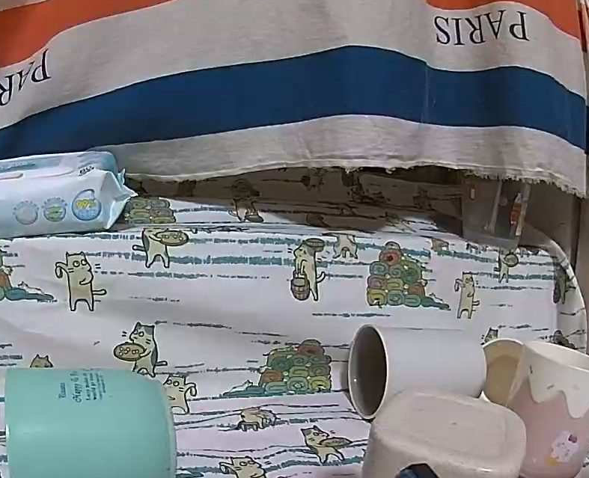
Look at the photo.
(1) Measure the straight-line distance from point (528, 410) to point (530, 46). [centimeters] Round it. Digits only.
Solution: 36
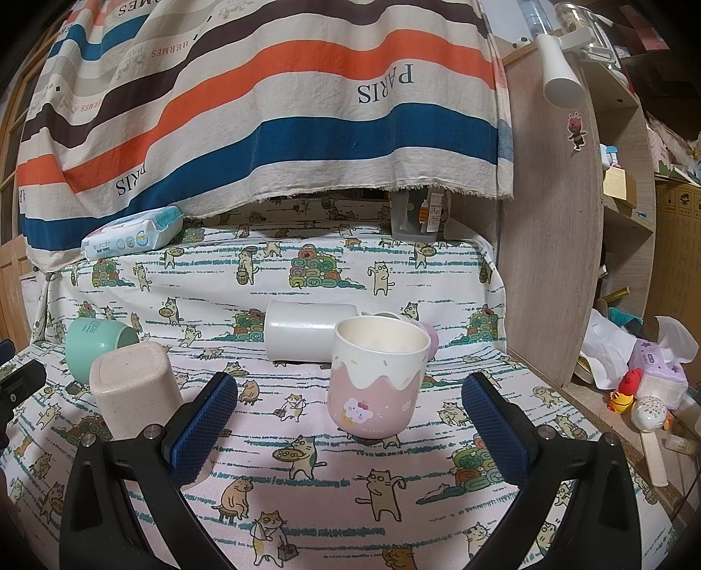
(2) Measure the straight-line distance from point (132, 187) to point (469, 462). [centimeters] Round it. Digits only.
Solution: 70
